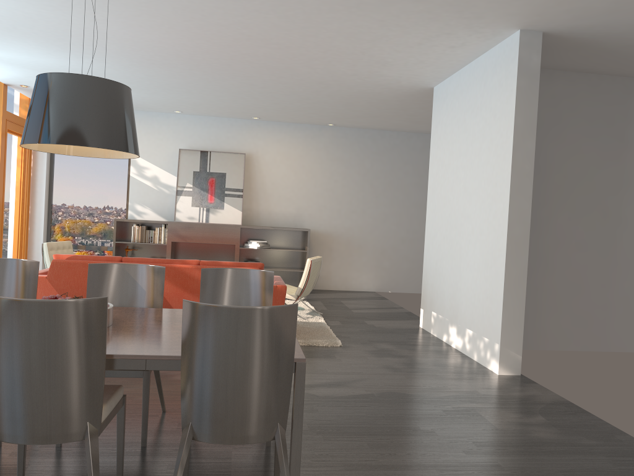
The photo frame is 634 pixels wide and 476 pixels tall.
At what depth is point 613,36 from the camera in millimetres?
5008

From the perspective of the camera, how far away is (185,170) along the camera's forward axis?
9.99 m

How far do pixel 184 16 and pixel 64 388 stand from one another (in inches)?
157

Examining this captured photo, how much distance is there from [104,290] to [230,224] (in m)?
6.45

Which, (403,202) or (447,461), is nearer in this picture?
(447,461)

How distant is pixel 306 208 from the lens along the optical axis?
414 inches

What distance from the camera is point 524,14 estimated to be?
462 centimetres

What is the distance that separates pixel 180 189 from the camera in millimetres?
9925

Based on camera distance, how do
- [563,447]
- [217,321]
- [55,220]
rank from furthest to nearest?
[55,220]
[563,447]
[217,321]

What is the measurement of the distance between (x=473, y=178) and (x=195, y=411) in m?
4.37

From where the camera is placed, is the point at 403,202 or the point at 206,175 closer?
the point at 206,175

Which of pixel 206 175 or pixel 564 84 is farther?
pixel 206 175

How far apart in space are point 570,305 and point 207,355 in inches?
207

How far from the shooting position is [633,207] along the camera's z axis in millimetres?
6312

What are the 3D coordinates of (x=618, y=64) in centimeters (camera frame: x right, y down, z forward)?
(319, -179, 580)

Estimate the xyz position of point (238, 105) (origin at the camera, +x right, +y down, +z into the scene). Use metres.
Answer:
(-1.30, -2.10, 9.03)

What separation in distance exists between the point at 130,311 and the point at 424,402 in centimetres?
224

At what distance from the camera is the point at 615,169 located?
6267 mm

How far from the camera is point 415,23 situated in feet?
16.3

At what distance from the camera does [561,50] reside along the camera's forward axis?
5.48 metres

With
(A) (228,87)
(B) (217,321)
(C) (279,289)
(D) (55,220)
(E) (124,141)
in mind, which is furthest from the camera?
(D) (55,220)

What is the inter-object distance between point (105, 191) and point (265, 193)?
2932mm

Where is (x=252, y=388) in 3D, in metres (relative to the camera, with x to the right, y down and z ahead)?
(-0.26, 0.62, 2.21)
